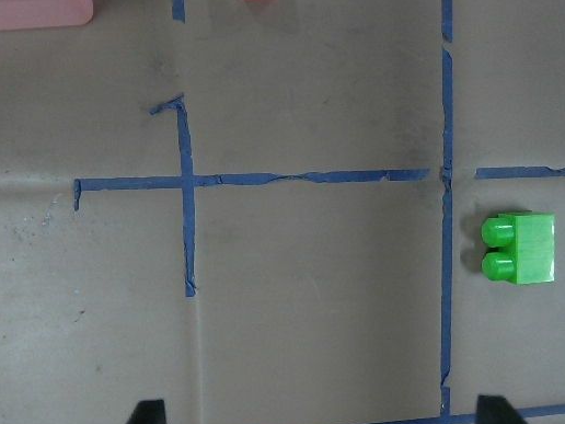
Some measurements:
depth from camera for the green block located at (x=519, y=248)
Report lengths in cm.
45.4
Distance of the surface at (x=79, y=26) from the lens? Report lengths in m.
0.420
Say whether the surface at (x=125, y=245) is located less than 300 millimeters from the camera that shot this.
no
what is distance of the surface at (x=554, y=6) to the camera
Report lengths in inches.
18.7
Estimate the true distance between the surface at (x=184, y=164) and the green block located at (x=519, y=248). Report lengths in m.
0.305
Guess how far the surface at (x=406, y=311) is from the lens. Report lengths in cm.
47.8
